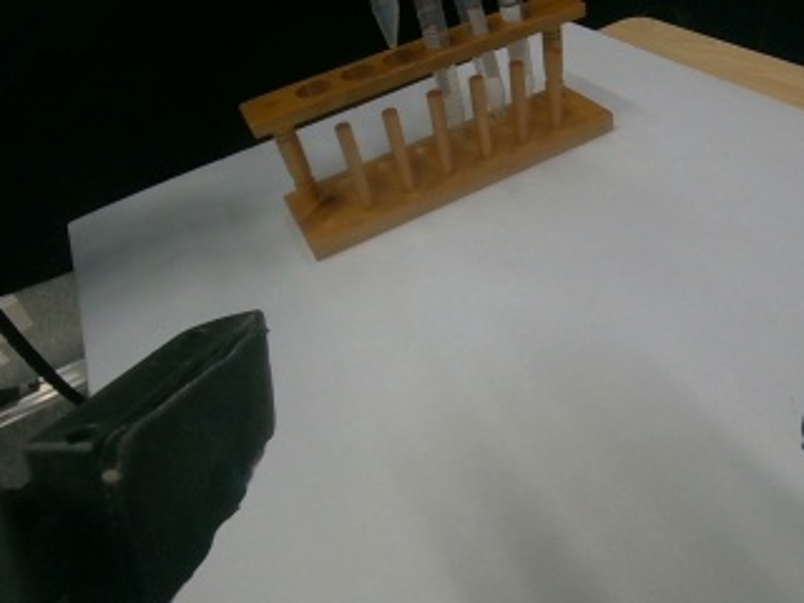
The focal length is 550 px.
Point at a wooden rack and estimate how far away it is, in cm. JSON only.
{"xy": [398, 184], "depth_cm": 37.6}
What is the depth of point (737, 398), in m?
0.246
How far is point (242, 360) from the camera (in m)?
0.076
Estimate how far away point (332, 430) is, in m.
0.262
